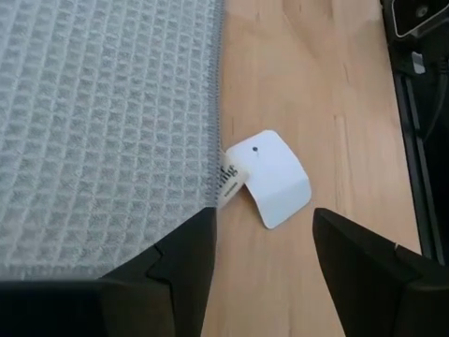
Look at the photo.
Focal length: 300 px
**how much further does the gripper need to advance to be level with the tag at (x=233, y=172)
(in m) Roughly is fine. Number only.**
0.04

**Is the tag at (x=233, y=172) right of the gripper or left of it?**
left

